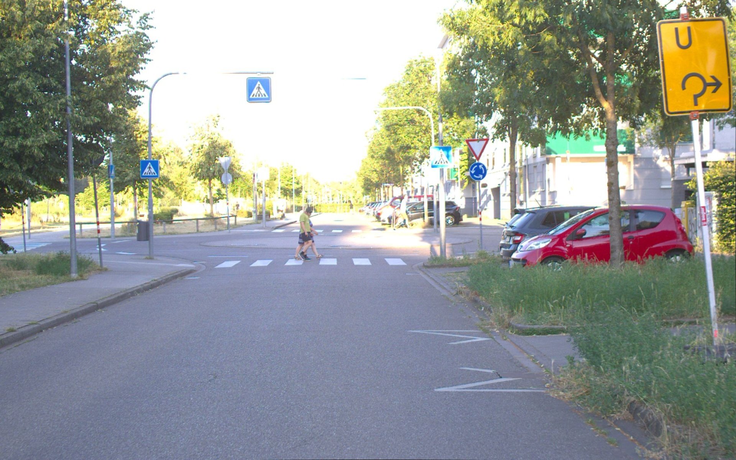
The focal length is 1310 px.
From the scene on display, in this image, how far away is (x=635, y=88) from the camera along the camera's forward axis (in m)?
23.1

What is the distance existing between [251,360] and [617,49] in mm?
12630

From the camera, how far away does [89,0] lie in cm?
2873

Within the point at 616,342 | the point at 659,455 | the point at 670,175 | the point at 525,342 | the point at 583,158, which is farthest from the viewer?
the point at 670,175

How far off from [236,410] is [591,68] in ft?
52.6

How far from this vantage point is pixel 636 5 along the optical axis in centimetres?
2277

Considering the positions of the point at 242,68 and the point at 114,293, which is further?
the point at 242,68

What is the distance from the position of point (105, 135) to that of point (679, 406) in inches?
935

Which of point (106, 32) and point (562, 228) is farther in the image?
point (106, 32)

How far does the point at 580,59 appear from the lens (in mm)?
24217

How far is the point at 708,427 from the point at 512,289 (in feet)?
30.3

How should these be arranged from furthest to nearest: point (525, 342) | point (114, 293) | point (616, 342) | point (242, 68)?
point (242, 68), point (114, 293), point (525, 342), point (616, 342)

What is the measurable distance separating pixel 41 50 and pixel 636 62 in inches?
467

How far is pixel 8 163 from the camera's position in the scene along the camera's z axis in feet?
91.8

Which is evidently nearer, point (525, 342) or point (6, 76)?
point (525, 342)

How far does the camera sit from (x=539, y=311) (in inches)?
644

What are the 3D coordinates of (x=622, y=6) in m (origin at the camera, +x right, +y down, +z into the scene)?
(3.82, -3.23, 19.54)

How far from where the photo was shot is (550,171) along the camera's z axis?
229 feet

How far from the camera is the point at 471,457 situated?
8.04 meters

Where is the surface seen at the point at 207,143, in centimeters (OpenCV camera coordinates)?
(-883, -457, 7361)

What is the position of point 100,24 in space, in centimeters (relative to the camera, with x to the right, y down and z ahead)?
(-614, -462, 3040)

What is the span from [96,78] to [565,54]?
11796mm

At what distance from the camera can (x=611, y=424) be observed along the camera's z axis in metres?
9.23
